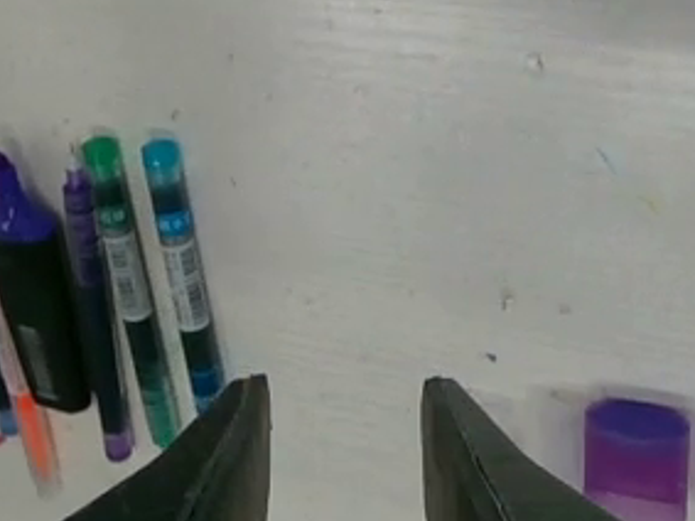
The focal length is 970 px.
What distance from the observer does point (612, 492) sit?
0.258 m

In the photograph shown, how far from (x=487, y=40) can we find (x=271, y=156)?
0.230 ft

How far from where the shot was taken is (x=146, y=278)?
30.0 cm

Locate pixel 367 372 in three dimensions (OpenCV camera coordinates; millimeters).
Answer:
(6, 32, 287)

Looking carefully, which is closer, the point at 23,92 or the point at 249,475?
the point at 249,475

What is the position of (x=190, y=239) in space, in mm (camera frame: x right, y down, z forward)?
(-46, -6, 283)

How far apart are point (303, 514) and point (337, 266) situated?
0.108 m

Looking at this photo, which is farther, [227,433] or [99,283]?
[99,283]

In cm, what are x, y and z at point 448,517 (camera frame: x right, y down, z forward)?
(1.2, 3.1, 12.1)

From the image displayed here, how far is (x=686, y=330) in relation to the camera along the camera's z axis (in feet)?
0.778

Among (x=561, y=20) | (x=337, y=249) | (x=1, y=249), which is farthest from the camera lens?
(x=1, y=249)

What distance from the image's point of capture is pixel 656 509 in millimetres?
255

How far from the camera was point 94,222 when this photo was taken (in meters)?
0.289

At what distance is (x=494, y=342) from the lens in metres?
0.262

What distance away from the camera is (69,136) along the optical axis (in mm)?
282

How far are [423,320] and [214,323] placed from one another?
0.230 feet

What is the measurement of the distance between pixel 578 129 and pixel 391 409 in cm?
11.0

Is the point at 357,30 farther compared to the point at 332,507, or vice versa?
the point at 332,507

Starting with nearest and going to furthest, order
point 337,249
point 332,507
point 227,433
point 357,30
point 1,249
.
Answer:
point 227,433 < point 357,30 < point 337,249 < point 1,249 < point 332,507

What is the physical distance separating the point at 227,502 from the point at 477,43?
0.457 ft

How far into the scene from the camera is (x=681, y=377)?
245 millimetres

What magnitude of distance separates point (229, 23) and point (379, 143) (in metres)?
0.048

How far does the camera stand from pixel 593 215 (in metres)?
0.230
